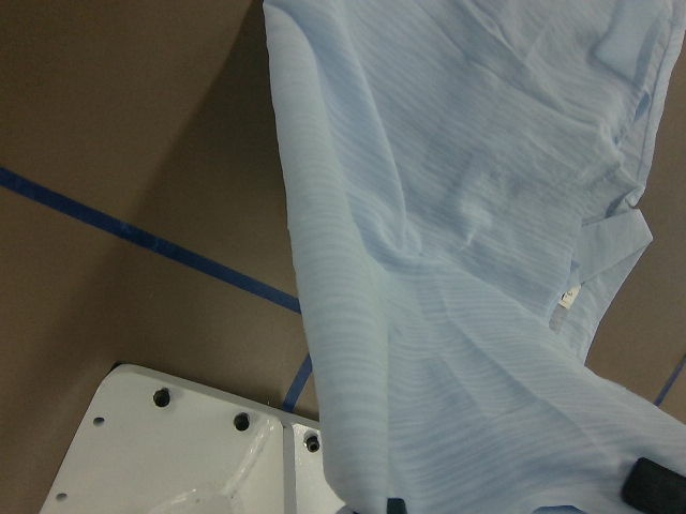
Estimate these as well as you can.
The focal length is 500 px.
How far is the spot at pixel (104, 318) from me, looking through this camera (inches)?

approximately 12.4 in

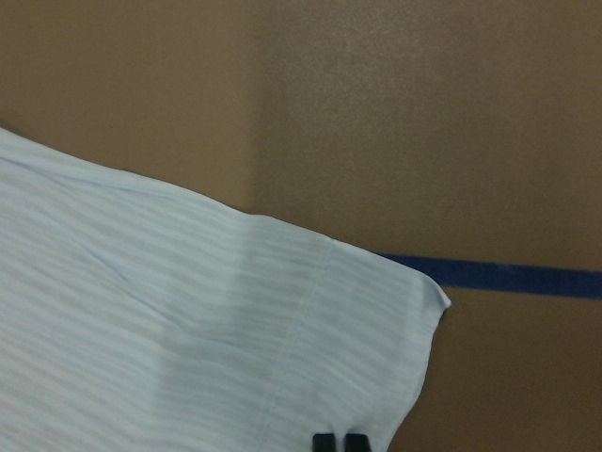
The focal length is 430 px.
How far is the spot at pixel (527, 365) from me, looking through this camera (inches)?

approximately 6.1 in

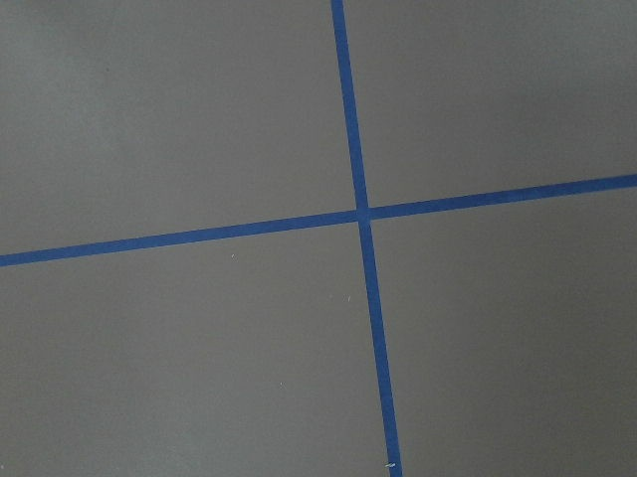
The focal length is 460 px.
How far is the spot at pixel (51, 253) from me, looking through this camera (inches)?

approximately 16.1 in

